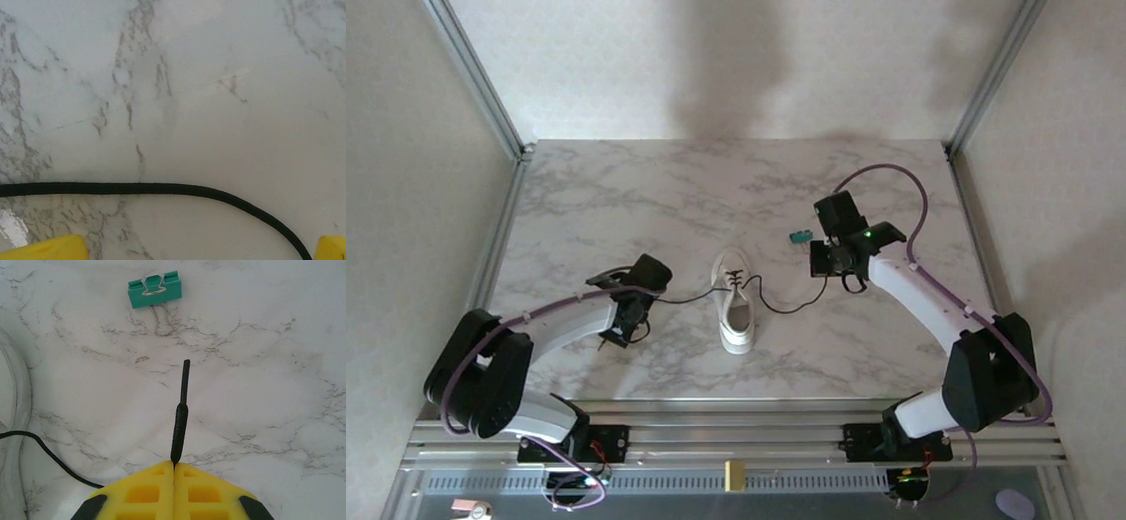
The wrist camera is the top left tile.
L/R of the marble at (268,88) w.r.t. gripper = right
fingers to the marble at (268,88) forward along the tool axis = 46 millimeters
